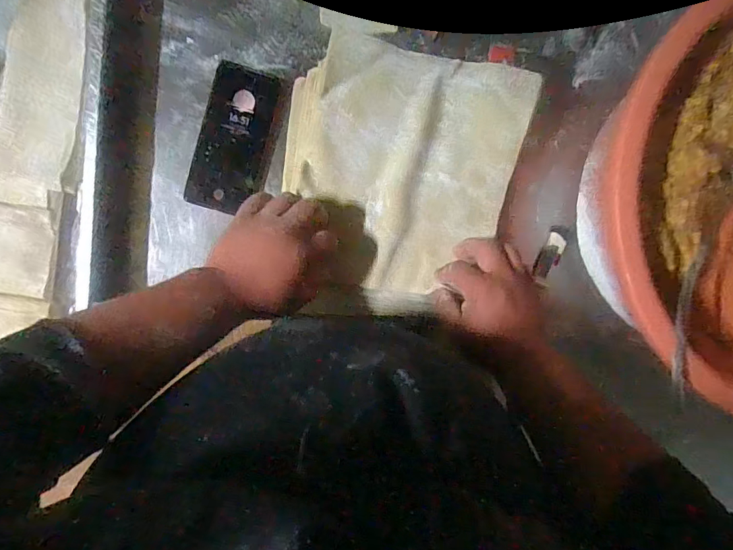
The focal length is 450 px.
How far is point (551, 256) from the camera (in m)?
0.550
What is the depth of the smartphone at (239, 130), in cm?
50.5
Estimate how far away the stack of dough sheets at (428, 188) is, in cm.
49.8
